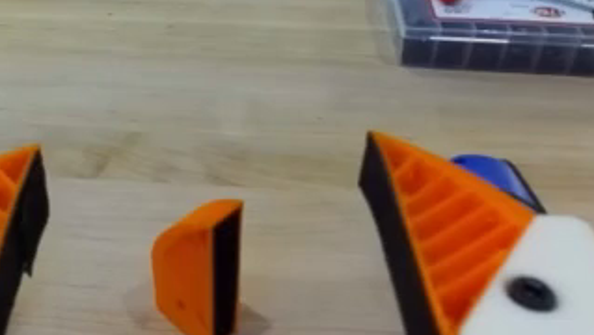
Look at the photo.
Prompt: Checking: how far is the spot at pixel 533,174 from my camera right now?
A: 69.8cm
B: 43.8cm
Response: B

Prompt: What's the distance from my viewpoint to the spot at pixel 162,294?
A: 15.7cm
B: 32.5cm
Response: B

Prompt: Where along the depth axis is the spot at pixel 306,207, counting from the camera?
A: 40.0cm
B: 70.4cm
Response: A

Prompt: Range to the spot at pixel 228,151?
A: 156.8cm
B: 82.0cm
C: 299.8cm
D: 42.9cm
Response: D

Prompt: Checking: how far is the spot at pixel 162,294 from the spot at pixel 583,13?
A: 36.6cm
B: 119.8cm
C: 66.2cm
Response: A

